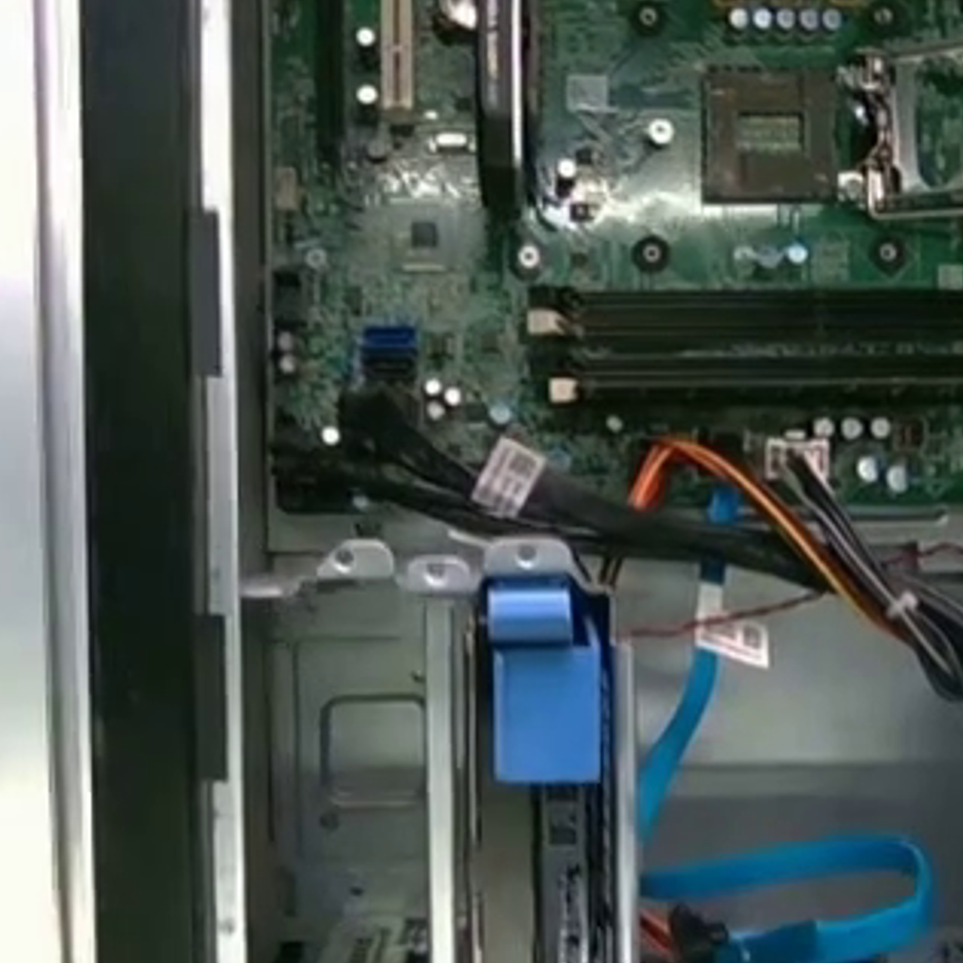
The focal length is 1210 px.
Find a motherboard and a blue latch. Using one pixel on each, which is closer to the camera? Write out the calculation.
Motherboard: at (586, 166), depth ≈ 38.0 cm
Blue latch: at (547, 656), depth ≈ 23.9 cm
Depths: 23.9 < 38.0
Closer: blue latch
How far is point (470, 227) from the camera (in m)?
0.379
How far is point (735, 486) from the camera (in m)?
0.338
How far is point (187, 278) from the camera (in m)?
0.225
